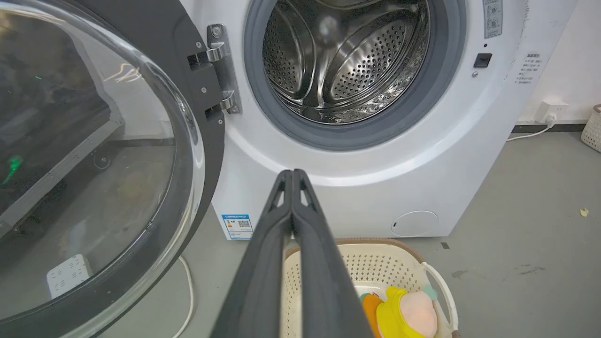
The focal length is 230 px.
which one closer to camera, the point at column 90, row 318 or the point at column 251, row 62?
(A) the point at column 251, row 62
(B) the point at column 90, row 318
B
what depth is the point at column 63, row 245 at
(A) 11.0 inches
(B) 19.0 inches
(C) 32.9 inches
A
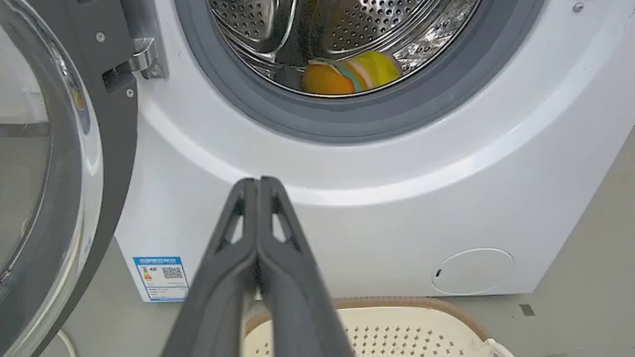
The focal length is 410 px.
which one closer to camera, the point at column 436, row 347 or the point at column 115, row 31?
(A) the point at column 436, row 347
(B) the point at column 115, row 31
B
what depth is the point at column 560, row 329 at
(A) 26.4 inches
(B) 39.5 inches
A
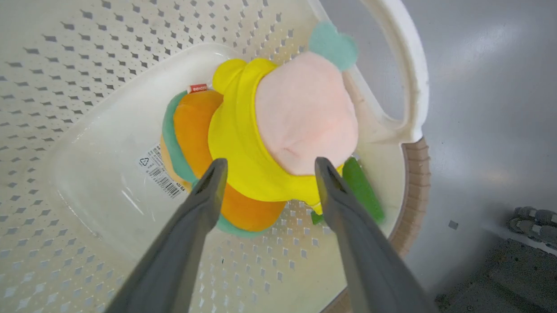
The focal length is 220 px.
which one closer to camera, the point at column 62, row 102 or the point at column 478, row 19?
(A) the point at column 478, row 19
(B) the point at column 62, row 102
B
what depth is the point at column 442, row 168 at
(A) 7.5 inches
(B) 14.1 inches
B
